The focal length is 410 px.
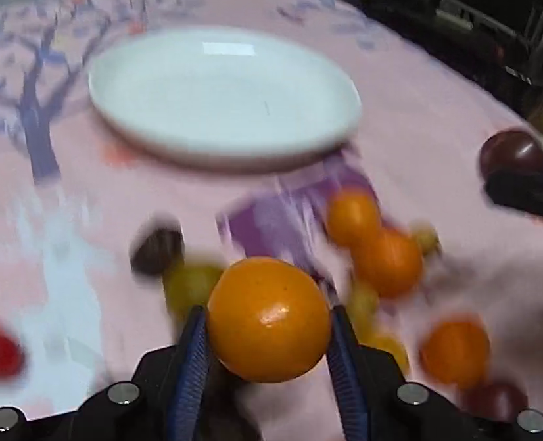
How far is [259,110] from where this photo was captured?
14.85 inches

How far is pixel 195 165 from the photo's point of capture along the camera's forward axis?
1.013ft

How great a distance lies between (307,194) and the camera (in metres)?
0.310

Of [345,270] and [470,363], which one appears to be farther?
[345,270]

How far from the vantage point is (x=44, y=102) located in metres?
0.342

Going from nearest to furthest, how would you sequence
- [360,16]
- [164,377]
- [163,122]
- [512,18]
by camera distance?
[164,377] → [163,122] → [360,16] → [512,18]

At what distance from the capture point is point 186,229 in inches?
10.37

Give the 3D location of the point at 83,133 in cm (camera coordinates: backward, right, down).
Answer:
(-31.6, -16.2, -7.5)

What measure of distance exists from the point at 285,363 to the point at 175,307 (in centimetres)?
11.1

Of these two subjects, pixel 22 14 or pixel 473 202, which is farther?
pixel 22 14

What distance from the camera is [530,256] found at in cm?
29.4

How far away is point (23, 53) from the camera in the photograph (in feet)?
1.341

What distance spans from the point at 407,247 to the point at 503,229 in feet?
0.490

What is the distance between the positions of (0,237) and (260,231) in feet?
0.593

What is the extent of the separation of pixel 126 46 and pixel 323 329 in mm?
390

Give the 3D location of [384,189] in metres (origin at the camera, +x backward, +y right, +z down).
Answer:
(-0.330, 0.095, -0.026)

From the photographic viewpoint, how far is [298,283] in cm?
10.9

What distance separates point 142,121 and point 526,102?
1.209 metres

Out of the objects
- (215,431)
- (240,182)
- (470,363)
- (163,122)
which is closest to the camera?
(215,431)

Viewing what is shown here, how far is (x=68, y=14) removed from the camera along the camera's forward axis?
512 millimetres

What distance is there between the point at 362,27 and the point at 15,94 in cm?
53.0

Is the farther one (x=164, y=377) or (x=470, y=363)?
(x=470, y=363)

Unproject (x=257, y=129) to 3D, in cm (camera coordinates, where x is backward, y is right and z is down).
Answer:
(-35.2, -1.2, -8.0)
